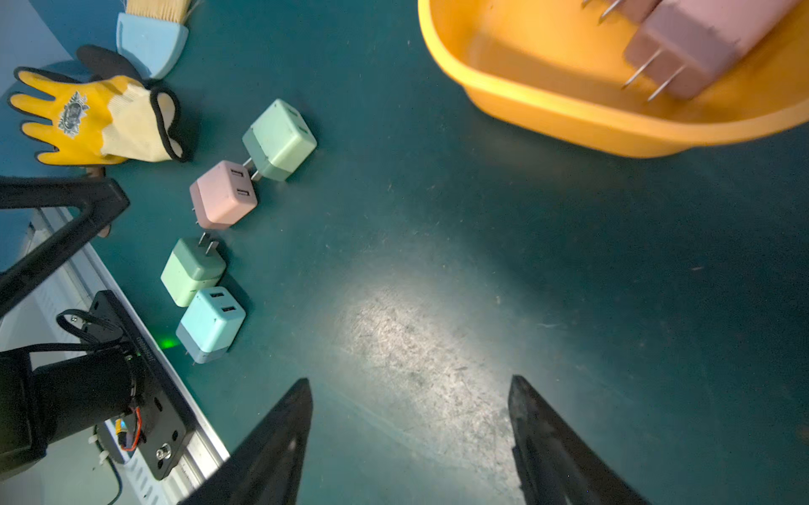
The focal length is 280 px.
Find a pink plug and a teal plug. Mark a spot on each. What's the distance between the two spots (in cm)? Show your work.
Pink plug: at (223, 195), depth ≈ 23.7 cm
Teal plug: at (212, 321), depth ≈ 23.4 cm
Difference in the image plane ≈ 9.8 cm
Depth difference = 23.7 - 23.4 = 0.3 cm
Straight-line distance = √(difference in the image plane² + depth difference²) = √(9.8² + 0.3²) = 9.8 cm
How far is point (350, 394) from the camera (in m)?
0.215
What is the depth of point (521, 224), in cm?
17.8
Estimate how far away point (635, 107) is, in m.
0.158
